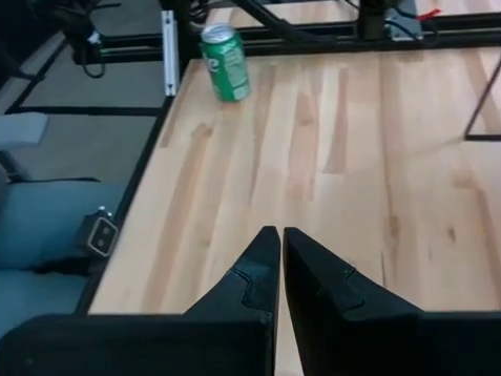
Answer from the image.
Operator: For this image, determine the depth of the green can at pixel (222, 48). [centimeters]
Robot: Roughly 52.0 cm.
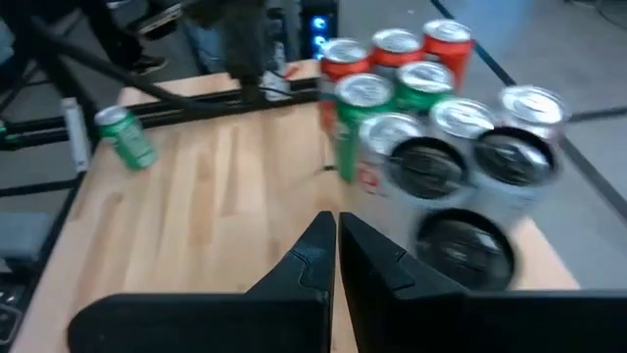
Operator: For this image, determine the depth of the silver can at pixel (514, 168). [centimeters]
Robot: Roughly 20.1 cm.
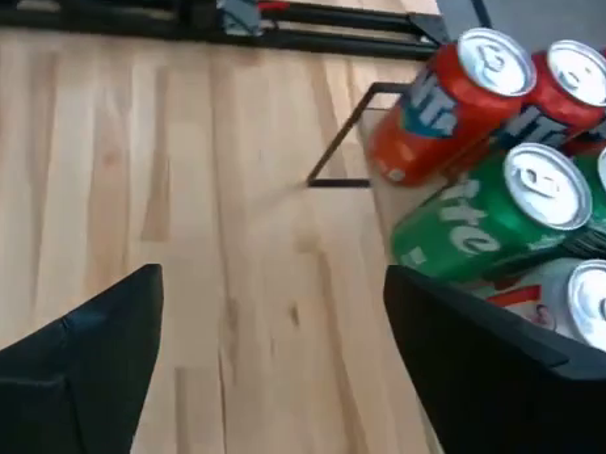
Operator: For this image, determine the depth of the green can at pixel (503, 217). [centimeters]
Robot: Roughly 23.5 cm.
